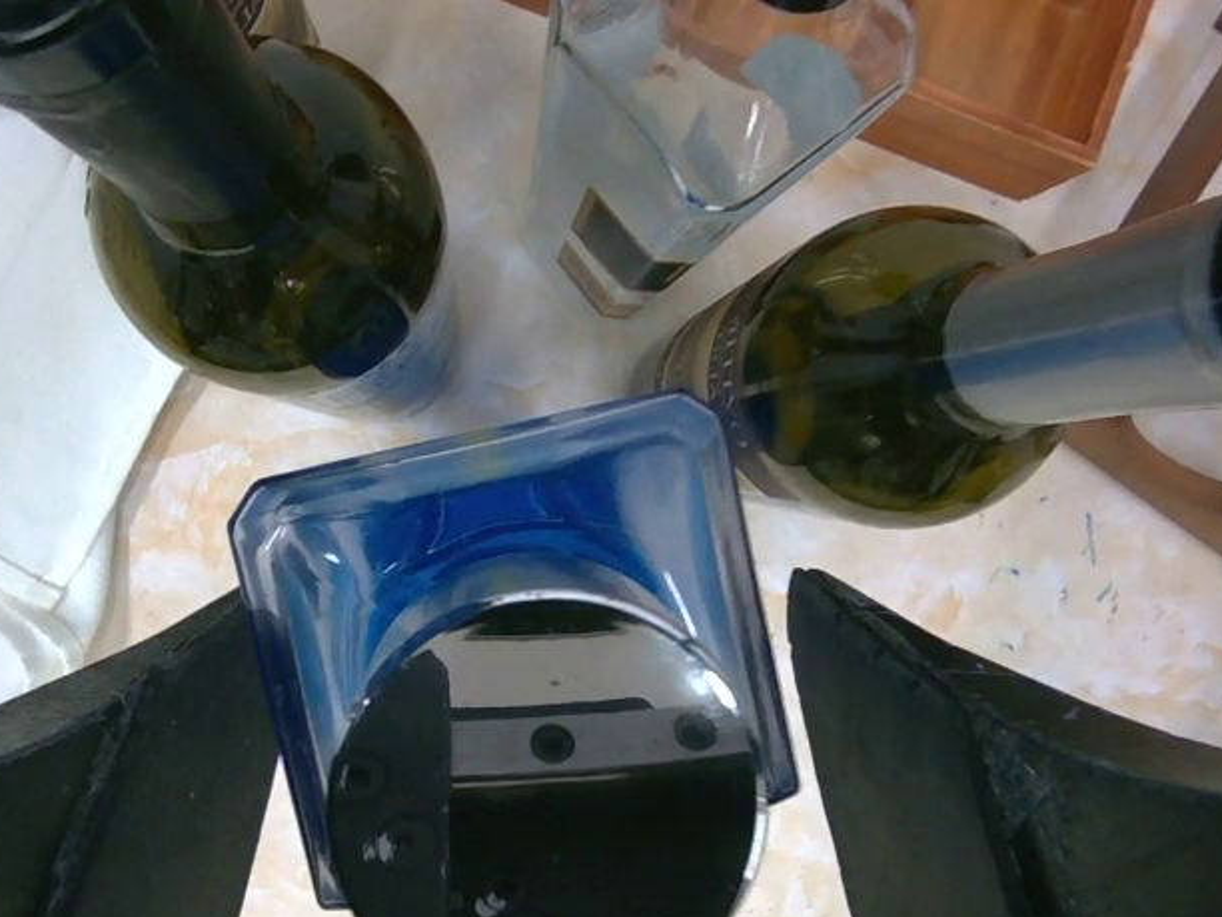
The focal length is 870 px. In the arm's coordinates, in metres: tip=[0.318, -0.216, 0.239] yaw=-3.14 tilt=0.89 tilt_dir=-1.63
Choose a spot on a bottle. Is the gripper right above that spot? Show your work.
Bottle: pixel (266, 218)
Spot straight below the gripper: (543, 591)
Gap right in the picture ≈ -0.049 m
Gap up in the picture ≈ 0.064 m
Picture right, in the arm's axes = (cos(yaw), sin(yaw)) = (cos(-3.14), sin(-3.14)) = (-1.000, -0.002)
Picture up, in the arm's axes = (-sin(yaw), cos(yaw)) = (0.002, -1.000)
Move = gap right × picture right + gap up × picture up = -0.049 × (-1.000, -0.002) + 0.064 × (0.002, -1.000) = (0.049, -0.064) m
Goal = tip + move = (0.318, -0.216) + (0.049, -0.064) = (0.367, -0.280) m
Length of the move = √(0.049² + (-0.064)²) = 0.081 m
Lined up (within 0.02 m)? 0.081 ≥ 0.02, so no
